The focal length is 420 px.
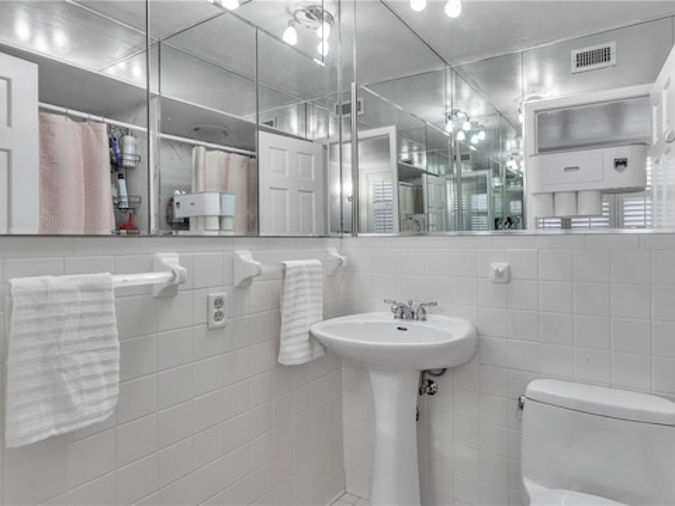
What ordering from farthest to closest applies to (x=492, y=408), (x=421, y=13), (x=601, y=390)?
(x=421, y=13), (x=492, y=408), (x=601, y=390)

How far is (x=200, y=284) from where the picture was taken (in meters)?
1.38

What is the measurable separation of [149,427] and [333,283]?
36.2 inches

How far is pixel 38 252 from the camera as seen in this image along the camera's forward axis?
1.04m

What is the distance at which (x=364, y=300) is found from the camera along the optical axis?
189 centimetres

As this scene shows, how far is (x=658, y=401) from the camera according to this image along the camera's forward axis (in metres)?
1.19

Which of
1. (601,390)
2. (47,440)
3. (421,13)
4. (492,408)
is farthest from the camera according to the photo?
(421,13)

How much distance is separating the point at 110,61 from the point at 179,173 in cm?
34

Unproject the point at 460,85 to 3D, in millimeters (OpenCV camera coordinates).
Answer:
(515, -701, 1714)

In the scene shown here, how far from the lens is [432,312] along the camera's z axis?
1.70 metres

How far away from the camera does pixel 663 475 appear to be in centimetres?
110

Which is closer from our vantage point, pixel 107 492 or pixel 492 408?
pixel 107 492

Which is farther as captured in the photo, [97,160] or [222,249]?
[222,249]

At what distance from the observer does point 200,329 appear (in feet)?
4.54

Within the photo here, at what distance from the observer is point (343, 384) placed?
197cm

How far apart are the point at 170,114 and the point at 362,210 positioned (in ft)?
2.95

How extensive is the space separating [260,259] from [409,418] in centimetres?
82

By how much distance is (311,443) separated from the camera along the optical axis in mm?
1797

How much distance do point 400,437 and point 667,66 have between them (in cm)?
156

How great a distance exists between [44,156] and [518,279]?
4.76ft

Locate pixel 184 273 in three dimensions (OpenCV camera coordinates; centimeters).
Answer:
(-43, 6, 125)

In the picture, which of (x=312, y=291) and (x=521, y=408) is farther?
(x=312, y=291)

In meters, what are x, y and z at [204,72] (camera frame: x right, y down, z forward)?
(-0.45, -0.62, 1.49)
